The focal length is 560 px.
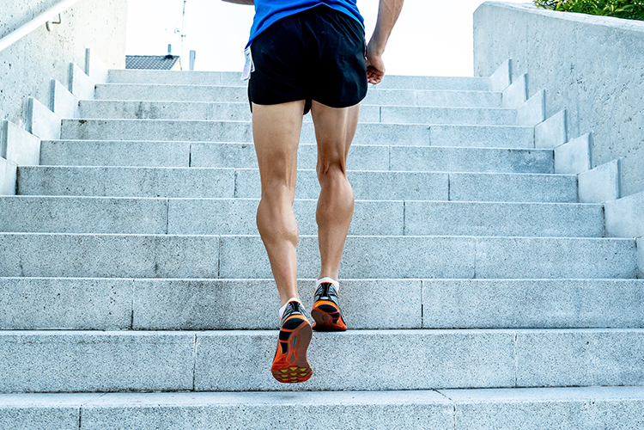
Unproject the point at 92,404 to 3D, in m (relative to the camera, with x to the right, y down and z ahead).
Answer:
(-0.76, 0.63, 1.86)

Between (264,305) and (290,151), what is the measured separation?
2.47ft

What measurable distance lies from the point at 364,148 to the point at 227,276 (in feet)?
5.20

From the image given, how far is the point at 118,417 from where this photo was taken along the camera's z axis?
1.84 m

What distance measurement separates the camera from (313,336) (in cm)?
211

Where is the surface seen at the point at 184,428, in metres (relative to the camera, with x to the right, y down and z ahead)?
(-0.45, 0.70, 1.85)

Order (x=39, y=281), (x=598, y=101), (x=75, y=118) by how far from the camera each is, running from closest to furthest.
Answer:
1. (x=39, y=281)
2. (x=598, y=101)
3. (x=75, y=118)

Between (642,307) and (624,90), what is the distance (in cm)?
149

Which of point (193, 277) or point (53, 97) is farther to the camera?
point (53, 97)

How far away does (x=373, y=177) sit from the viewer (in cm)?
350

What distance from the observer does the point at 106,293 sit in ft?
7.75

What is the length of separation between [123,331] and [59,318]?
28 centimetres

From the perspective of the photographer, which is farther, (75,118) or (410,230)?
(75,118)

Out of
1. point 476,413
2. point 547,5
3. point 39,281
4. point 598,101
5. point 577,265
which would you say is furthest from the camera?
point 547,5

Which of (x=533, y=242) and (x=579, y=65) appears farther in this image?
(x=579, y=65)

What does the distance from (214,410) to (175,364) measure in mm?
316

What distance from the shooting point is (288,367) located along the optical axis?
5.69ft

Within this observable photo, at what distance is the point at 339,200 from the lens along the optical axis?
7.00ft

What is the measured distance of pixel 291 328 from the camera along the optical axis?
1744 millimetres

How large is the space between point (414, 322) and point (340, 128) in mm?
927

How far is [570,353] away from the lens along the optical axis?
222 cm

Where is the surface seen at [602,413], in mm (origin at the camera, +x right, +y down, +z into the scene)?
(985, 695, 1972)

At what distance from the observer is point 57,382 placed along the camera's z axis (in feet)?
6.79
